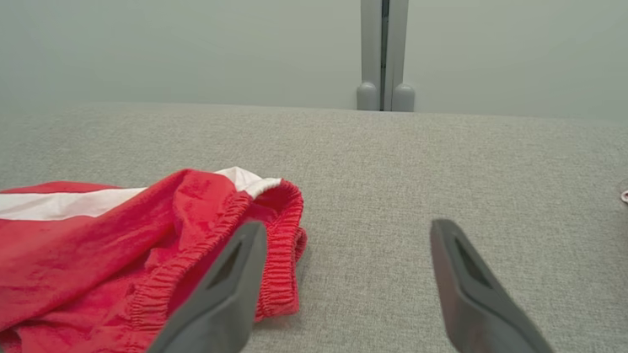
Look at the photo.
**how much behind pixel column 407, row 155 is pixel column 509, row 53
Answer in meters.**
0.345 metres

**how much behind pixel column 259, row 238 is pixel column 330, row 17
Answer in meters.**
0.641 metres

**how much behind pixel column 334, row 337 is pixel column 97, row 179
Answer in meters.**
0.136 metres

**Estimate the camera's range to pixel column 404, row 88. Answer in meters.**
0.785 metres

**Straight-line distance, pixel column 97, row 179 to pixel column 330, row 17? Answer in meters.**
0.523 metres

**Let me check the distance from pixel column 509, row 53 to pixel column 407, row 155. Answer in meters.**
0.470 metres

